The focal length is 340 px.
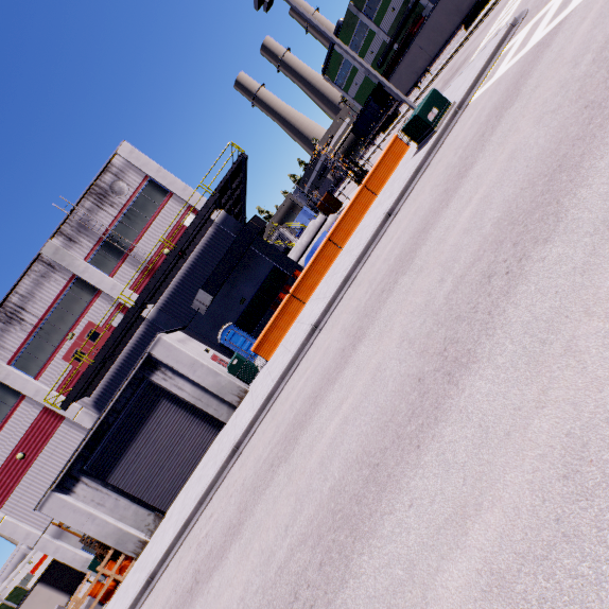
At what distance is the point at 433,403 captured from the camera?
4.19 m

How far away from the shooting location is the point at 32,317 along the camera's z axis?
71.3 ft

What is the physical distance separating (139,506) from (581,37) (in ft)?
70.1

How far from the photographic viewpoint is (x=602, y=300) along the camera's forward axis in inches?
120

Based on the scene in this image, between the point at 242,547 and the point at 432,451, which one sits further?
the point at 242,547

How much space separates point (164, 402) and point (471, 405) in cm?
1515

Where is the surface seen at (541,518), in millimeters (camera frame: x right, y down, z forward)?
(1707, 1544, 2376)

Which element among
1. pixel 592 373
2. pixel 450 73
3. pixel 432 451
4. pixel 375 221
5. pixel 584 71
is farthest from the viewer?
pixel 450 73

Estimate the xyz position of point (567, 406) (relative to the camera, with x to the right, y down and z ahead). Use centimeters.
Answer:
(214, 84, 272)

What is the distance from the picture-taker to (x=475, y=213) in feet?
21.4

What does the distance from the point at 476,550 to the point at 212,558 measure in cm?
722

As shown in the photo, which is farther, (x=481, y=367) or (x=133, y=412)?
(x=133, y=412)

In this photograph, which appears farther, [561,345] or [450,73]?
[450,73]

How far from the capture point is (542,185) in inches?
200

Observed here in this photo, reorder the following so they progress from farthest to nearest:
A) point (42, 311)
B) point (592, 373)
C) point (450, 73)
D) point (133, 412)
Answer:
1. point (450, 73)
2. point (42, 311)
3. point (133, 412)
4. point (592, 373)

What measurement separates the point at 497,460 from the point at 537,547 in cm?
74

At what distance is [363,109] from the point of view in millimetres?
62268

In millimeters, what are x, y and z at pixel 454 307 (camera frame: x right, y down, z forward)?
(2278, 51, 5140)

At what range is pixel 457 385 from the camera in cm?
400

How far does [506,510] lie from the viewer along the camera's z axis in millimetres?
2619

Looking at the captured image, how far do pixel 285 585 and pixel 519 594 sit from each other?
3479 mm

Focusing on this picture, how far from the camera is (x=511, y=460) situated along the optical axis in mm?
2839

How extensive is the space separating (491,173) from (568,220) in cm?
342
